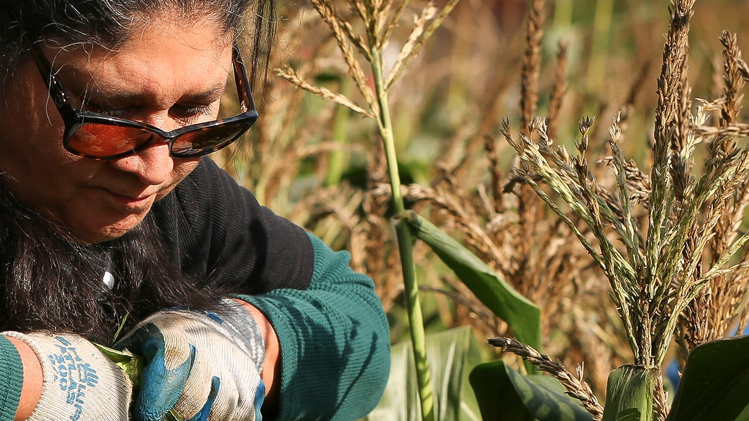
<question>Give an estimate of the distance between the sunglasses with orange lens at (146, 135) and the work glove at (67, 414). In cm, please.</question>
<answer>Close to 21 cm.</answer>
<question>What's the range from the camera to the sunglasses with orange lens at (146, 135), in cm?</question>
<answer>Approximately 155 cm.</answer>
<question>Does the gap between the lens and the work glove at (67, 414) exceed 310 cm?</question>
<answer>no</answer>
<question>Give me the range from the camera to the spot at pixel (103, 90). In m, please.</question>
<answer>Roughly 1.53 m.</answer>
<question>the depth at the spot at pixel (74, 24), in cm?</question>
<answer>Estimated at 152 cm.</answer>
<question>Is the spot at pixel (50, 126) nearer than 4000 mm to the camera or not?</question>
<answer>yes</answer>
